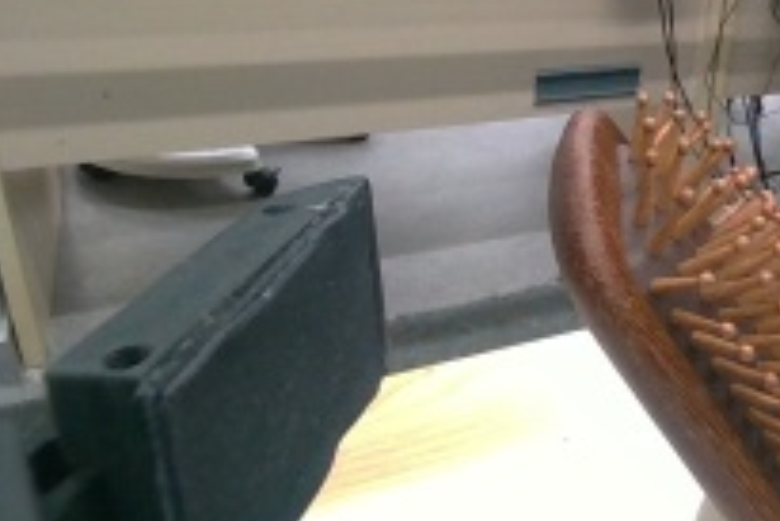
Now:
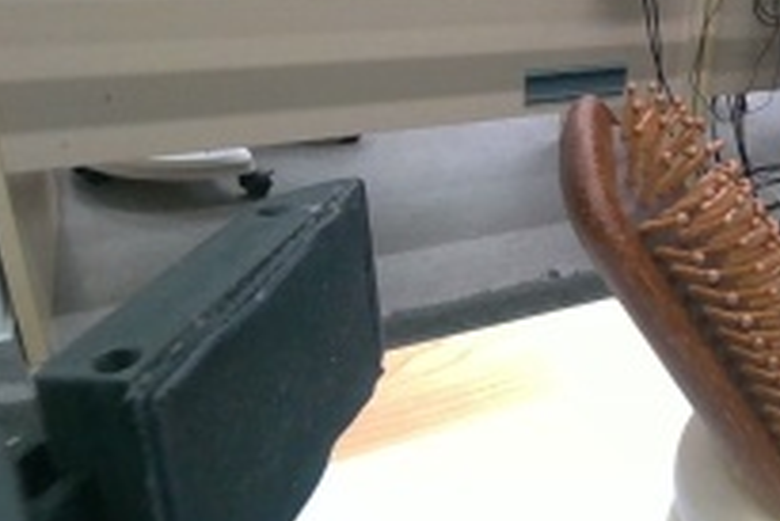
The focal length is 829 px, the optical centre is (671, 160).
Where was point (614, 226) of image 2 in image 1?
[617, 287]
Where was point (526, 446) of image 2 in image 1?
[522, 496]
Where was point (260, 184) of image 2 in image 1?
[267, 182]
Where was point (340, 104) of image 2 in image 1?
[346, 103]
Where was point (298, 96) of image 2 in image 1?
[303, 94]
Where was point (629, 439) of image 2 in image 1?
[637, 488]
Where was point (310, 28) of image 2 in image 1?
[315, 24]
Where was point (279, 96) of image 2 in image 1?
[283, 94]
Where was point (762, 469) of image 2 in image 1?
out of view
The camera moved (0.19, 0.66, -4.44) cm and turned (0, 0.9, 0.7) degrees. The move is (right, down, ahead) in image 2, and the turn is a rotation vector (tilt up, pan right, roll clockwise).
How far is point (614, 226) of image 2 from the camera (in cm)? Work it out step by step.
In image 1: (617, 287)
Lens distortion: small
With the camera's turn undone = (617, 287) rotated by (0, -0.9, -0.7) degrees = (605, 288)
Parallax in y = 288 − 226 = 62 px
Pixels from centre = 288 − 160 = 128 px
Depth = (focal length × move down − pixels from centre × move ahead) ÷ parallax = (829 × 0.66 − 128 × (-4.44)) ÷ 62 = (547.14 − (-568.32)) ÷ 62 = 1115.46 ÷ 62 = 18.0 cm
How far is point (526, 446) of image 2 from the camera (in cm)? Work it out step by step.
In image 1: (522, 496)
Lens distortion: small
With the camera's turn undone = (522, 496) rotated by (0, -0.9, -0.7) degrees = (513, 499)
Parallax in y = 499 − 446 = 53 px
Pixels from centre = 499 − 160 = 339 px
Depth = (focal length × move down − pixels from centre × move ahead) ÷ parallax = (829 × 0.66 − 339 × (-4.44)) ÷ 53 = (547.14 − (-1505.16)) ÷ 53 = 2052.3 ÷ 53 = 38.7 cm
